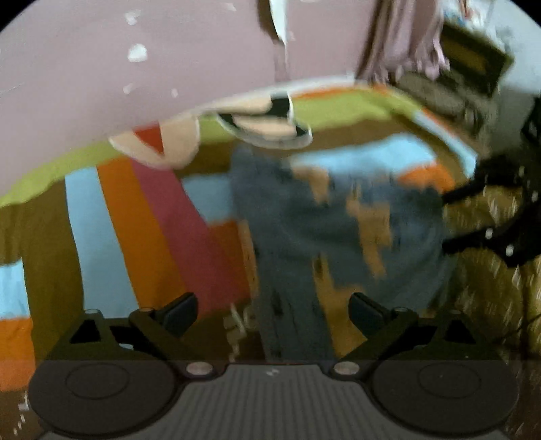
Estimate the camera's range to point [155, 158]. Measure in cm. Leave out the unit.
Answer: 26
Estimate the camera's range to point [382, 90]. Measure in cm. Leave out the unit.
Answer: 46
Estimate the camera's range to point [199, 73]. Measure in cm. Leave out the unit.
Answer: 34
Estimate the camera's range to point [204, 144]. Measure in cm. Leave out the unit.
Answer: 28
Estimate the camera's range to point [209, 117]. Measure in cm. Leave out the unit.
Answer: 31
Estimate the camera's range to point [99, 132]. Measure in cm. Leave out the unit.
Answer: 28
